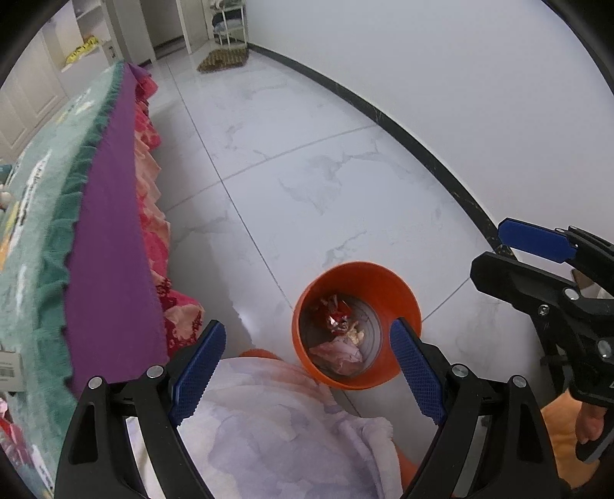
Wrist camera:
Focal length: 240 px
3D distance between the point at (143, 314) and the bin at (406, 295) - 417 mm
spatial distance the point at (290, 117) to the floor at (307, 161) - 344 mm
Euclidean the point at (255, 177)–the point at (467, 108) - 829 mm
est. distance the point at (236, 140) to the point at (136, 137) - 468 mm
shallower of the floor at (307, 161) and the bin at (406, 295) - the bin
the point at (217, 206) depth estimate - 766 mm
